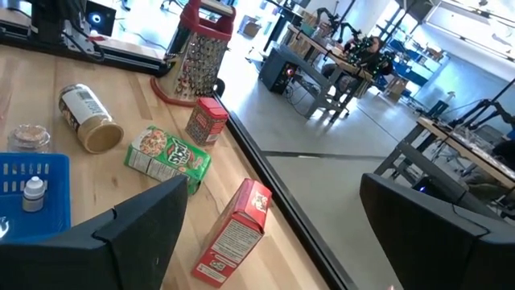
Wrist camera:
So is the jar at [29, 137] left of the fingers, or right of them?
left
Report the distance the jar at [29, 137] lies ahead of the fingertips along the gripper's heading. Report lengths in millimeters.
about 198mm
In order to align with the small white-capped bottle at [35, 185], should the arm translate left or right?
left
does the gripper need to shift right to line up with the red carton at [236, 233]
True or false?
false
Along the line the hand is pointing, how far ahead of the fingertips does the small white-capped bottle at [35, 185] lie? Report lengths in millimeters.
about 154mm
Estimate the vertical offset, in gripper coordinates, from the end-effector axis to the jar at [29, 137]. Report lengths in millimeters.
48mm down
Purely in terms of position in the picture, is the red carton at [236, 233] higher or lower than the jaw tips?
lower
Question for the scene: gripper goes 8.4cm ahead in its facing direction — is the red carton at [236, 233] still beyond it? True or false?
true
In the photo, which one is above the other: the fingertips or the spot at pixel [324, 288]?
the fingertips
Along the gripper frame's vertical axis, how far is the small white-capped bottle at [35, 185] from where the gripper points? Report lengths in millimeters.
88mm down
